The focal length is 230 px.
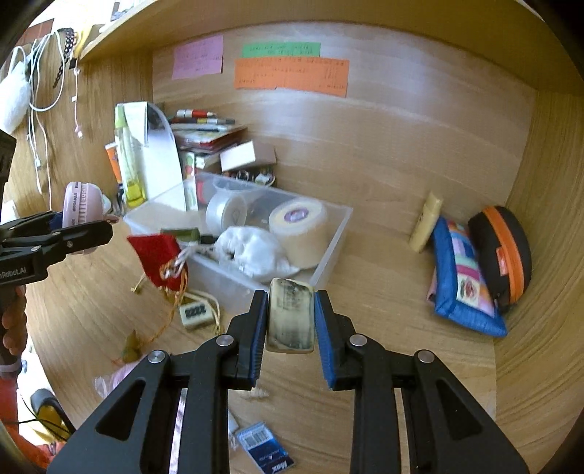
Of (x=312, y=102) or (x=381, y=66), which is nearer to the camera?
(x=381, y=66)

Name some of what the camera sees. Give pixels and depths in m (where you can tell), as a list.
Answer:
- blue pouch [464, 277]: 0.204 m
- blue card [265, 449]
- orange-black case [504, 252]
- bin [329, 263]
- small tile charm [195, 314]: 0.211 m

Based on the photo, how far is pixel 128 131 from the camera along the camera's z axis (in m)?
0.311

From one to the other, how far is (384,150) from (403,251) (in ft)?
0.541

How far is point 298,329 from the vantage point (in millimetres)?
100

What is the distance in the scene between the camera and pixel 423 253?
331mm

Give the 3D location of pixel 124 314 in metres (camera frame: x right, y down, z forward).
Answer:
(-0.198, 0.087, 0.210)

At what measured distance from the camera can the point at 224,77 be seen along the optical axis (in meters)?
0.333

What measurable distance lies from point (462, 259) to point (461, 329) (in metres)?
0.093

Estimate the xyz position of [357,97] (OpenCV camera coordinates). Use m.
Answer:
(0.105, -0.221, 0.281)

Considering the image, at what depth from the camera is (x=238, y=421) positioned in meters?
0.144

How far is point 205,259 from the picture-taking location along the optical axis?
0.192 metres

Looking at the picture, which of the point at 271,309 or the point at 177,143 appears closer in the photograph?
the point at 271,309

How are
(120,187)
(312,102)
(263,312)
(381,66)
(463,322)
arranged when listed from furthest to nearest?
(120,187), (312,102), (381,66), (463,322), (263,312)

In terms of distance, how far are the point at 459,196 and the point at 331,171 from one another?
0.747 feet

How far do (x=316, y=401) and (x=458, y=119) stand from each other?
402mm

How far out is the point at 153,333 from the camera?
0.653ft

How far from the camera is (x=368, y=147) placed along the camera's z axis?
32.1cm
